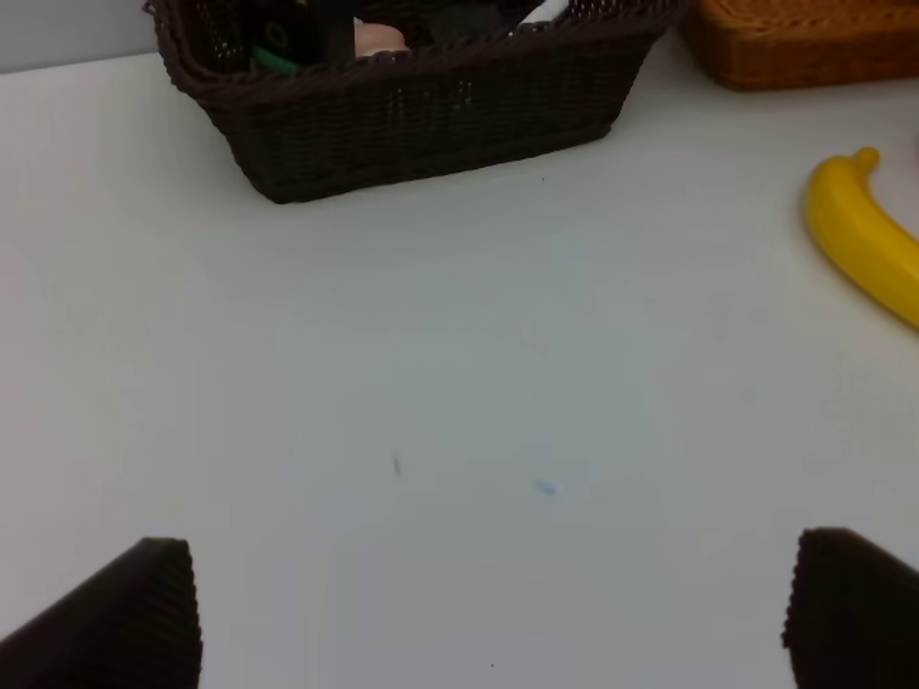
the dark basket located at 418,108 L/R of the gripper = left
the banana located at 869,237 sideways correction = right by 196 millimeters
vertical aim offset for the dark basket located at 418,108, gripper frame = up by 13 millimeters
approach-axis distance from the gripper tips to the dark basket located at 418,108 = 369 millimeters
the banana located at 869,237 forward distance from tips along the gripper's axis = 316 millimeters
